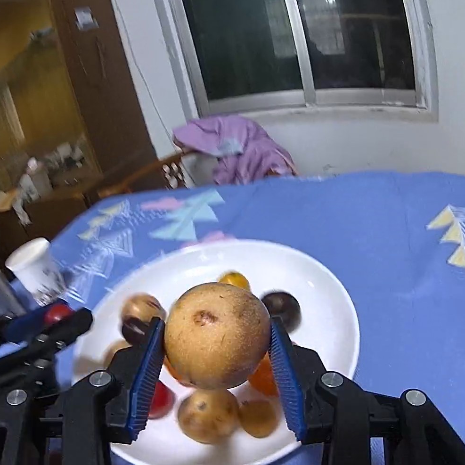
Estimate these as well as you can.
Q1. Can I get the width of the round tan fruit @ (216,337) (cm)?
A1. about 4.0 centimetres

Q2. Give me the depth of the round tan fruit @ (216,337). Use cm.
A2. about 9.9 centimetres

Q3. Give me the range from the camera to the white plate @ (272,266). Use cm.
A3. about 31.1 centimetres

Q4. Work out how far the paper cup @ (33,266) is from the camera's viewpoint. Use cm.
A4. about 33.6 centimetres

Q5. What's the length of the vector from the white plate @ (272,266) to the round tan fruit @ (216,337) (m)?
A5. about 0.221 metres

